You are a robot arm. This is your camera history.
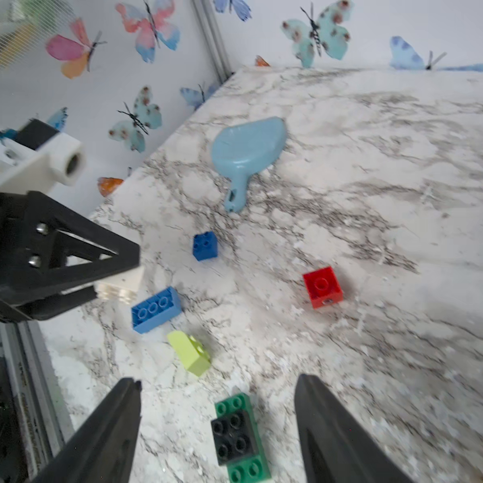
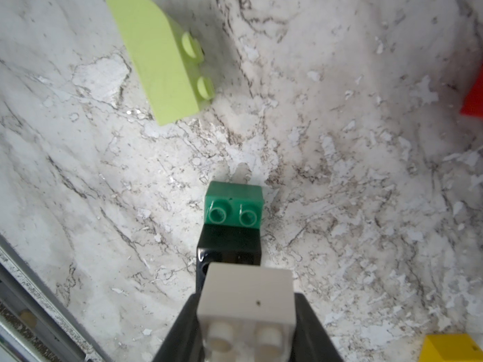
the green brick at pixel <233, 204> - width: 3.1 cm.
